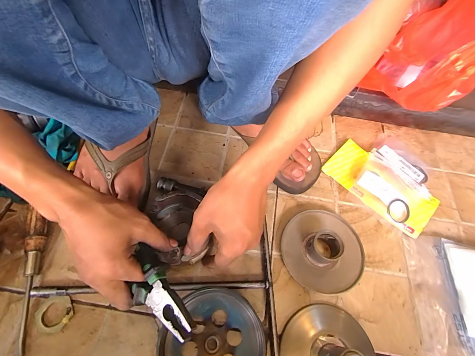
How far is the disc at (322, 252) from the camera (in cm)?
35.1
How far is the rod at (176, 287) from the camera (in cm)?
32.1
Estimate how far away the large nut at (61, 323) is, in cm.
30.5
